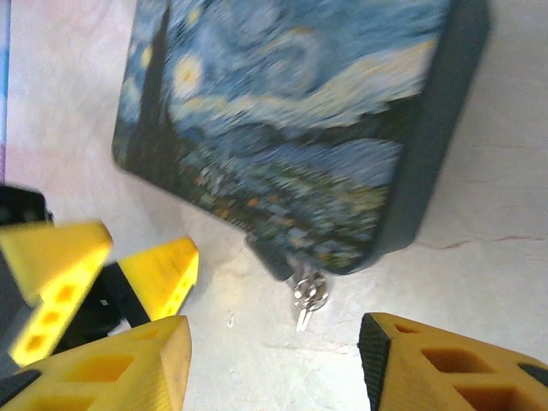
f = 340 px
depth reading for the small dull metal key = 20.7 cm.
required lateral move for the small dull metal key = Right.
